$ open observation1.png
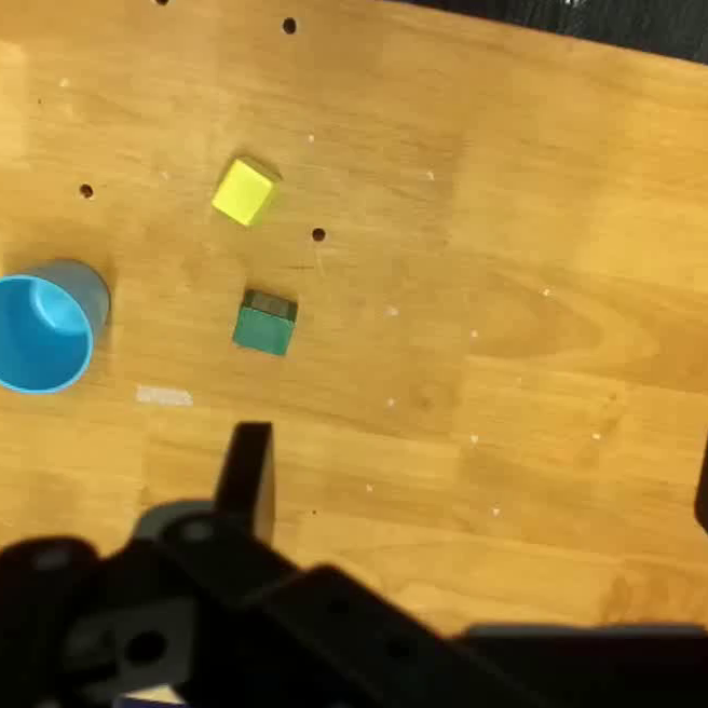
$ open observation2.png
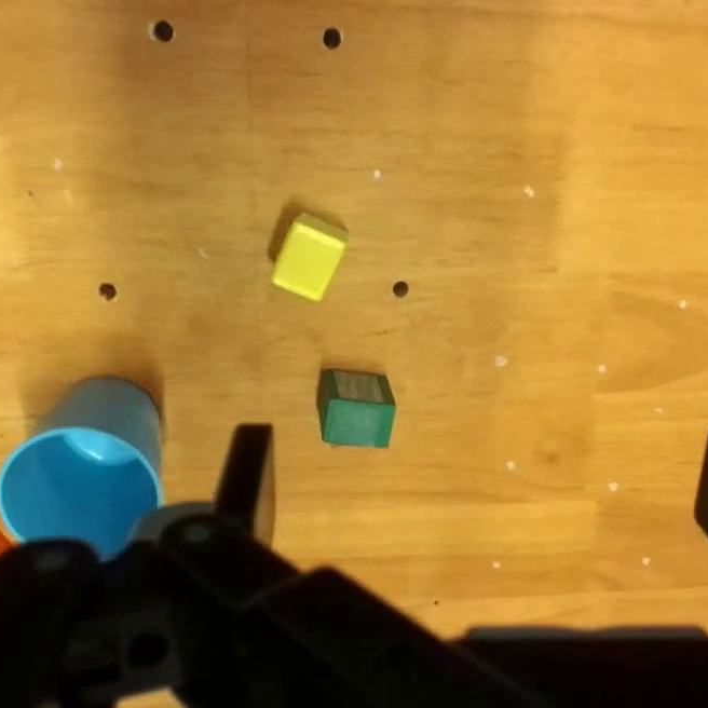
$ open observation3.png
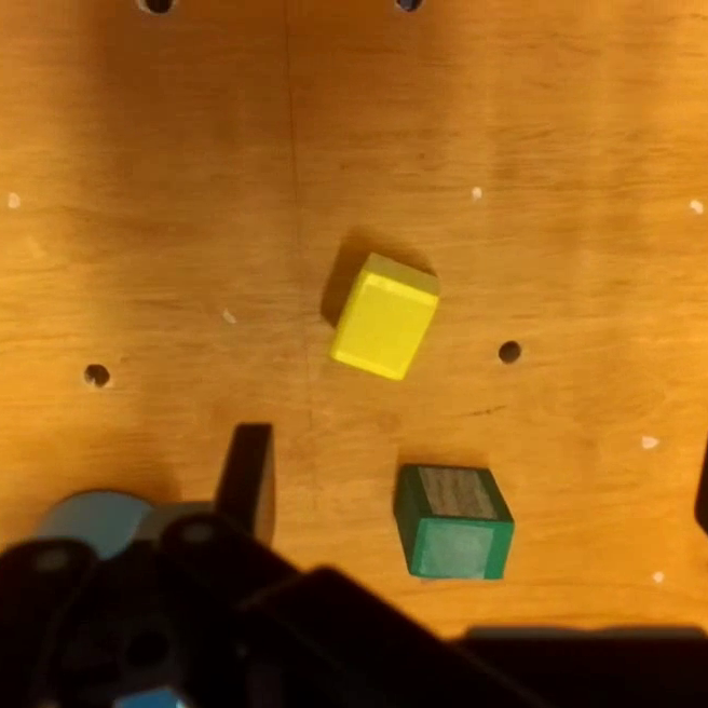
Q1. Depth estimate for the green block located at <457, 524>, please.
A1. The camera is 0.280 m from the green block located at <457, 524>.

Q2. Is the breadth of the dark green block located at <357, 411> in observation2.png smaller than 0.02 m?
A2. Nope

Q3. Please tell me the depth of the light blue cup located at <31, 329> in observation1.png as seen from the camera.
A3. The depth is 0.532 m.

